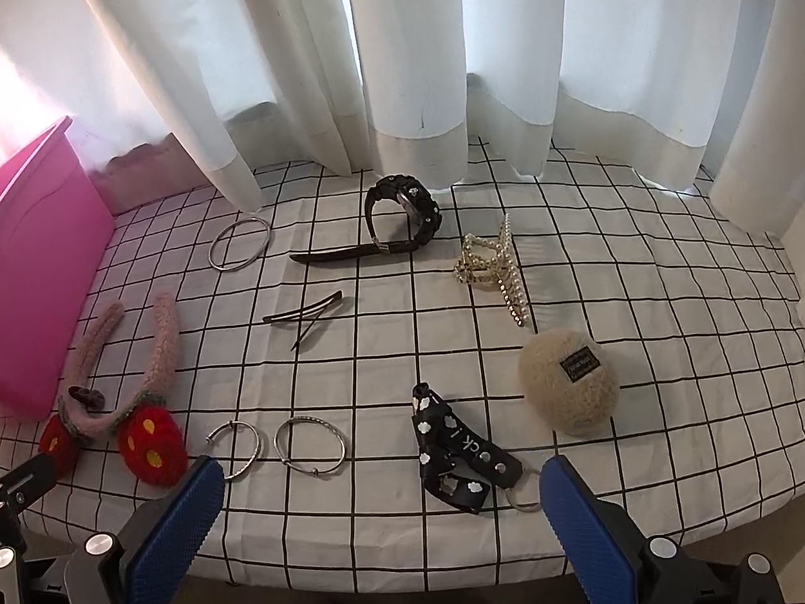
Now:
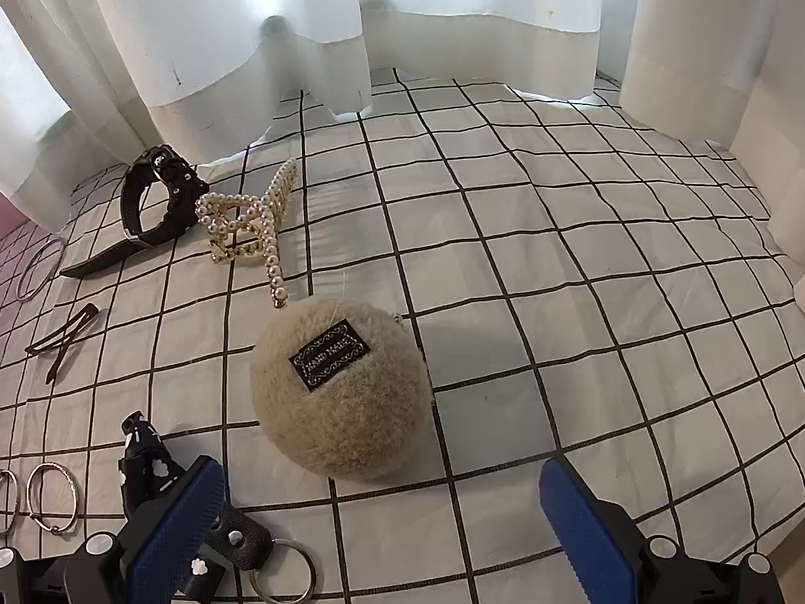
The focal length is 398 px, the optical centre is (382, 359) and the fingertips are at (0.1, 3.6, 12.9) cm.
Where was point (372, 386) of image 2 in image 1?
[602, 383]
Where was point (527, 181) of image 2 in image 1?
[652, 261]
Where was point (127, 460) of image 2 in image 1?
[431, 416]
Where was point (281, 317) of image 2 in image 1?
[544, 337]
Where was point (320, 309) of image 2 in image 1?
[572, 337]
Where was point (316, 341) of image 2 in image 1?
[574, 355]
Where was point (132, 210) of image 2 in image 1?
[369, 217]
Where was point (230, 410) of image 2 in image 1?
[489, 388]
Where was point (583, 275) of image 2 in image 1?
[681, 332]
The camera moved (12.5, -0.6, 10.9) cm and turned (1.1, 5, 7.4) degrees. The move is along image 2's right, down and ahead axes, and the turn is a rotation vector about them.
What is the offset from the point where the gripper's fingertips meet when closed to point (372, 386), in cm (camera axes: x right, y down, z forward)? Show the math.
In image 1: (602, 383)
Lens distortion: too large to triangulate
Estimated depth ≈ 12.9 cm
Right of the camera = (x - centre x) * depth / focal length = (372 - 382) * 12.9 / 398 = -0.3 cm
Down from the camera = (y - centre y) * depth / focal length = (386 - 359) * 12.9 / 398 = 0.9 cm
Offset = (right, down, depth) - fingertips = (-0.3, 0.9, 12.9) - (0.1, 3.6, 12.9) = (-0.4, -2.7, 0.0) cm
If I closed now, would that point be between the fingertips? no
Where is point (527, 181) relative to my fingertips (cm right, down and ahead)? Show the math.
In image 1: (652, 261)
Lens distortion: too large to triangulate
Estimated depth ≈ 22.2 cm
Right of the camera ≈ 9.2 cm
Down from the camera ≈ -11.3 cm
Offset = (right, down, depth) - fingertips = (9.2, -11.3, 22.2) - (0.1, 3.6, 12.9) = (9.1, -14.9, 9.3) cm
If I closed now, would that point be between the fingertips? no
